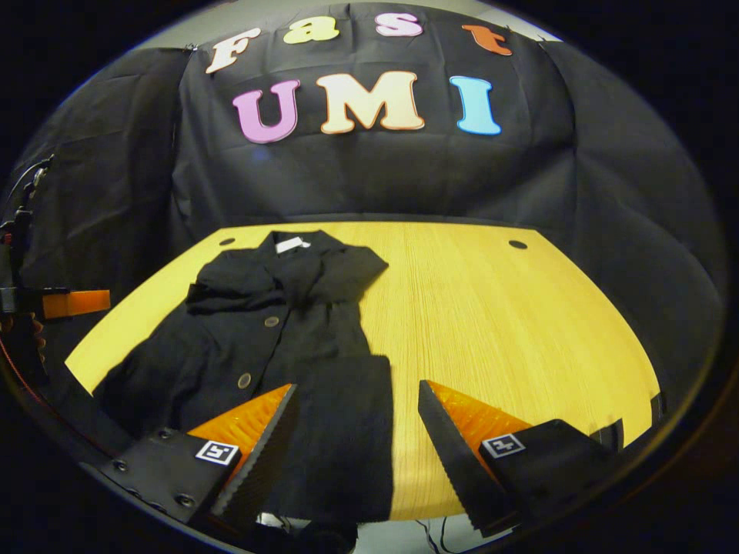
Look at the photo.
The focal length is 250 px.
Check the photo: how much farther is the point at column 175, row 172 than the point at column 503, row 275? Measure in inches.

13.9 in more distance.

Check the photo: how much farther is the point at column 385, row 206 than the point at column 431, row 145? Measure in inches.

6.6 in more distance.

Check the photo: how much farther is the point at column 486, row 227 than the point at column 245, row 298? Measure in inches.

13.9 in more distance.

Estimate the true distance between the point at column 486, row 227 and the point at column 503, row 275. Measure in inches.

Best guess: 12.6 in.

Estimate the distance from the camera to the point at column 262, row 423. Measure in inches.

Around 3.5 in.

